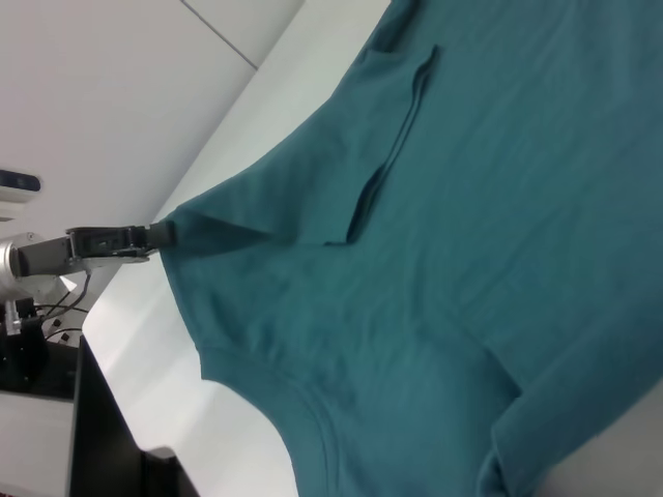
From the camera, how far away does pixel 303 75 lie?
745 millimetres

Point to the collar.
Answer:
(312,436)

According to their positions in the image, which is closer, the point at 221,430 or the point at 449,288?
the point at 449,288

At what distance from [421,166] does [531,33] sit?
11.2 cm

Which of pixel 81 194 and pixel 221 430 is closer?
pixel 221 430

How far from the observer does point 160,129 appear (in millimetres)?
892

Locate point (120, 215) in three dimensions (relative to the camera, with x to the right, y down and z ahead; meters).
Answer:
(-0.306, -0.050, 0.890)

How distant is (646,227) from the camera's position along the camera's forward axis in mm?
289

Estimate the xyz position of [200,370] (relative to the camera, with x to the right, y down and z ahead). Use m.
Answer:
(-0.113, 0.098, 0.520)

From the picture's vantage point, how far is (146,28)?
0.853 m

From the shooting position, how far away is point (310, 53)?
0.770m

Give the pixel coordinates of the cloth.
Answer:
(466, 207)

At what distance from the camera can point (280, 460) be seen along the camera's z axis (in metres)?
0.378

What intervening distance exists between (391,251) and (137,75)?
58.9 centimetres

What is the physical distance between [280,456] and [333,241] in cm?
16.2

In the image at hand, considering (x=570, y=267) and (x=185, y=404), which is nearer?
(x=570, y=267)

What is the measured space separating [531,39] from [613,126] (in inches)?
4.51

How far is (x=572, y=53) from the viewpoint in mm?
381

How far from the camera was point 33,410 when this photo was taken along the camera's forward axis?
1.667 metres
